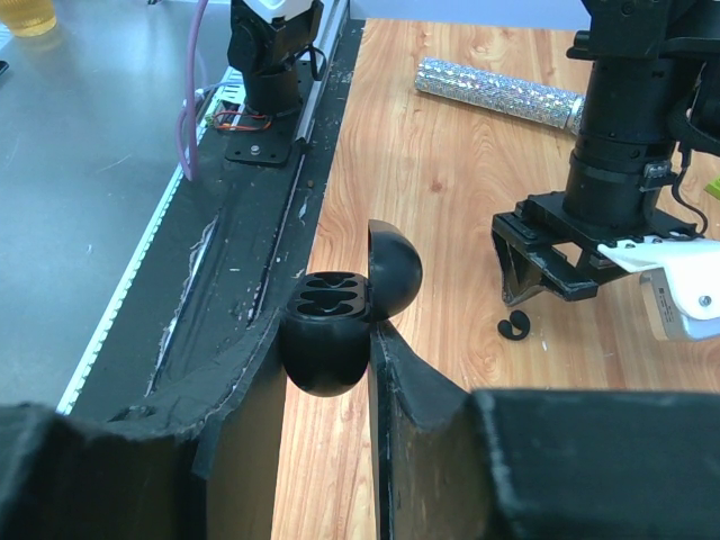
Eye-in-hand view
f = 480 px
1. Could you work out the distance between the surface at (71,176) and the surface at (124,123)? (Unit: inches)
I get 3.8 inches.
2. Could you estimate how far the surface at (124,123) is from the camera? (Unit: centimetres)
The surface at (124,123) sits about 56.9 centimetres away.
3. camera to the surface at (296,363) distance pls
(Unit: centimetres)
About 10.0 centimetres from the camera.
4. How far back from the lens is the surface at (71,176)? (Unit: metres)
Maybe 0.515 metres.
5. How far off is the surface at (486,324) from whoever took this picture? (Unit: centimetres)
About 41.7 centimetres.
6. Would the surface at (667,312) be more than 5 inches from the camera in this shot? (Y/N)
Y
